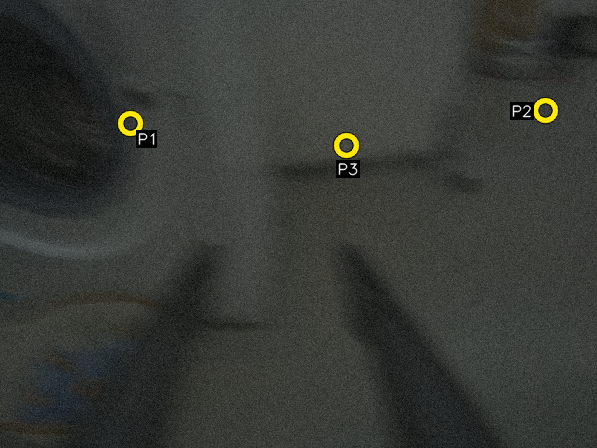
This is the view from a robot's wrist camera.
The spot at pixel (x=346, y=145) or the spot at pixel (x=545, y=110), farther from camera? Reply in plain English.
The spot at pixel (x=545, y=110), by depth.

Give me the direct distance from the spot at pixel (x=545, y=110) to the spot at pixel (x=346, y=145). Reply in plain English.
Just about 1105 millimetres.

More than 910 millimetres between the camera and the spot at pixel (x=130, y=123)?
Nope

